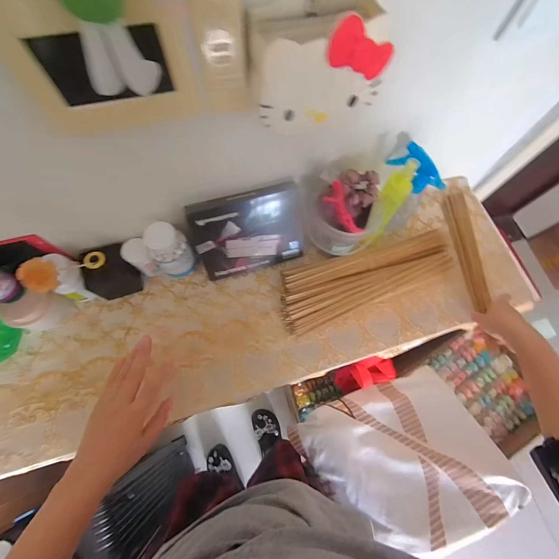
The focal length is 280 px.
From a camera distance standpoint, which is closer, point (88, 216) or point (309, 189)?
point (309, 189)

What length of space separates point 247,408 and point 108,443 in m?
1.098

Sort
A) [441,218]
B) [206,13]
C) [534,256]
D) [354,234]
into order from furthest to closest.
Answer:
[534,256] > [441,218] > [354,234] > [206,13]

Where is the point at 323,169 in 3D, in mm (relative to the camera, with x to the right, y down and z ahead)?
(72, -180, 461)

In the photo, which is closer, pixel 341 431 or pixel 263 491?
pixel 263 491

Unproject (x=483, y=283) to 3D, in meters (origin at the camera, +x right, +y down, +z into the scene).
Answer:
(0.412, 0.009, 0.567)

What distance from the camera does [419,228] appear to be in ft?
2.023

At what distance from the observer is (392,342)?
0.522 meters

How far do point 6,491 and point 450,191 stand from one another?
1.238m

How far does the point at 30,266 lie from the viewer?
375mm

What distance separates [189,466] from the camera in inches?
44.75

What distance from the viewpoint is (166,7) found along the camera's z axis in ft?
0.691

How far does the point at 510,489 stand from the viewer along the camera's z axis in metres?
0.583

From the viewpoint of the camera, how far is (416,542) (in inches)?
21.85

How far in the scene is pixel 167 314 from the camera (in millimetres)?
544

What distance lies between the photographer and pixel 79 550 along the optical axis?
0.579m

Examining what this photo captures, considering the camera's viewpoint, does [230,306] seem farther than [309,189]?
Yes

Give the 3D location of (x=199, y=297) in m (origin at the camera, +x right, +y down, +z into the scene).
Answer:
(-0.158, 0.035, 0.554)

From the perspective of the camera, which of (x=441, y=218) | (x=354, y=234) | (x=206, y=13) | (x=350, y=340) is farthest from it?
(x=441, y=218)

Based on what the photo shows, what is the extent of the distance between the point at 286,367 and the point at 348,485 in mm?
340

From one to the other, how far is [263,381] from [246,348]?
0.215 feet

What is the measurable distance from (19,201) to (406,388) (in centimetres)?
94.6

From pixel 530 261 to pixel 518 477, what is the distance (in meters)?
1.728
